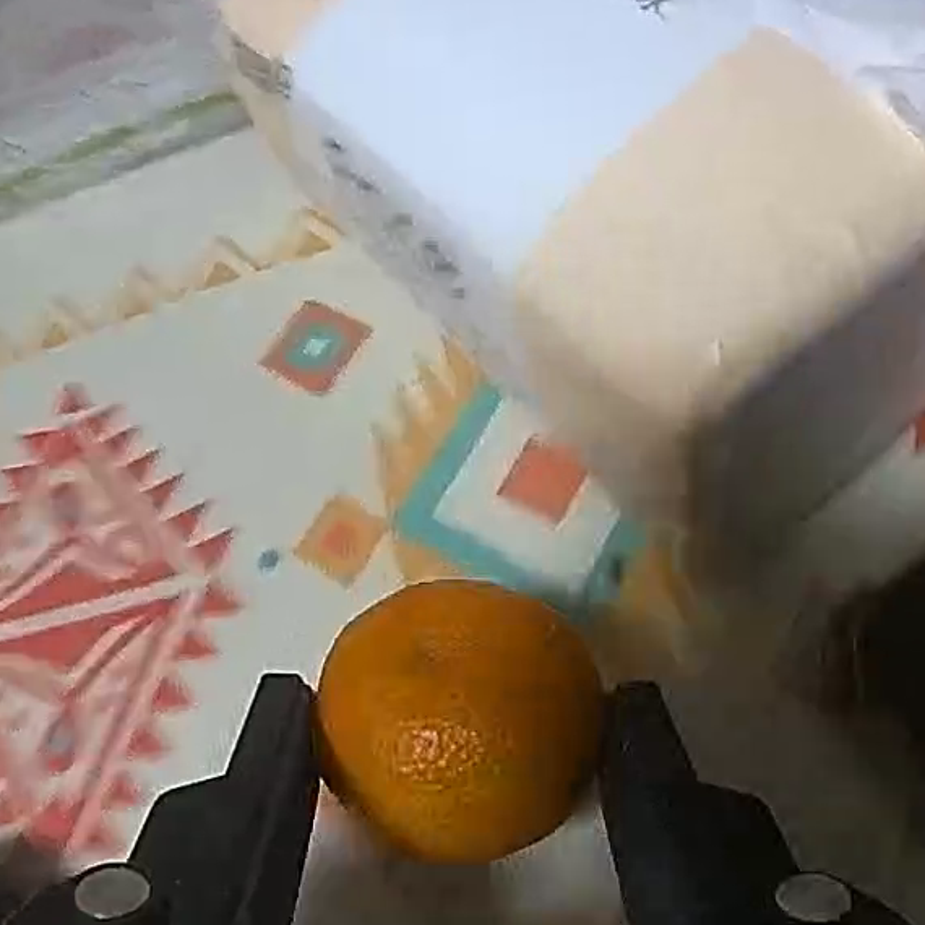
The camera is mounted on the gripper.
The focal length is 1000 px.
Locate the patterned tablecloth with one point. Format: JSON

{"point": [77, 594]}

Measure the width of the tangerine from the image. Measure in cm. Format: JSON

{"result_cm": 3.3}

